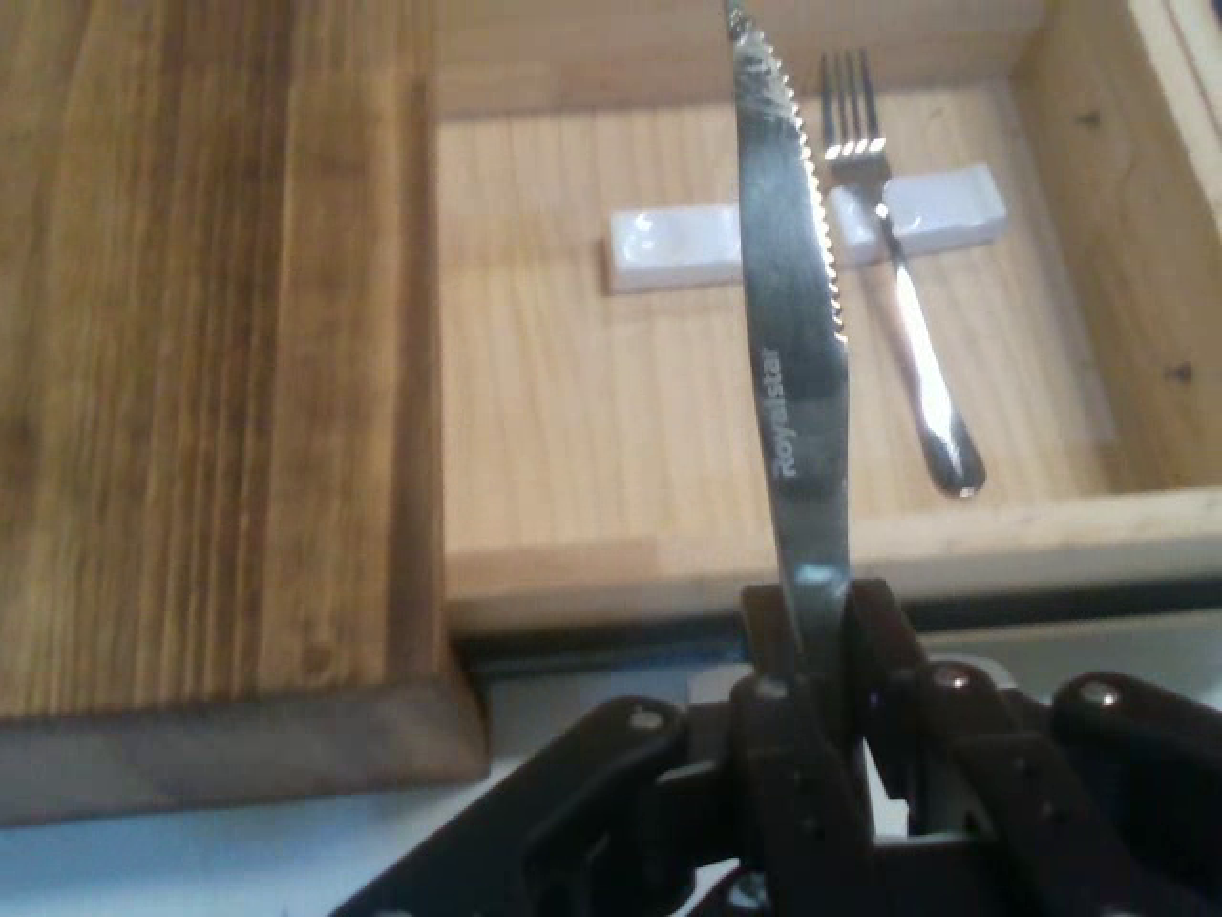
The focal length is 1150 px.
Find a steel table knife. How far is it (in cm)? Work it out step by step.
Pixel: (795, 333)
Opposite edges: (750, 358), (845, 349)
Span in pixels = sqrt((845 - 750)^2 + (358 - 349)^2) = 95 px
Physical span: about 1.4 cm
Depth = focal length * physical span / span in pixels = 1150 * 1.4 / 95 = 16.9 cm
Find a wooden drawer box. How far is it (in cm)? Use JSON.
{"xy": [604, 476], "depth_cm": 46.9}
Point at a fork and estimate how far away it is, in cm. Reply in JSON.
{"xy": [854, 144], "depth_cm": 51.3}
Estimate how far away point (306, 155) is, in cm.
39.9
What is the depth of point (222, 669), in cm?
31.4
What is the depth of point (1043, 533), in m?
0.37
